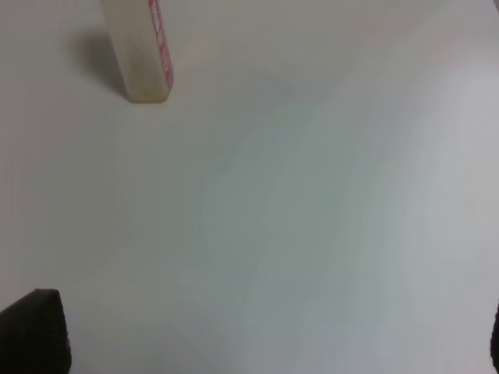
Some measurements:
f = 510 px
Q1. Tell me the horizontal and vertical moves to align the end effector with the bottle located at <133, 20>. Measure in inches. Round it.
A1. 5 in left and 2 in up

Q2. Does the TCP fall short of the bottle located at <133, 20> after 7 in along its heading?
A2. yep

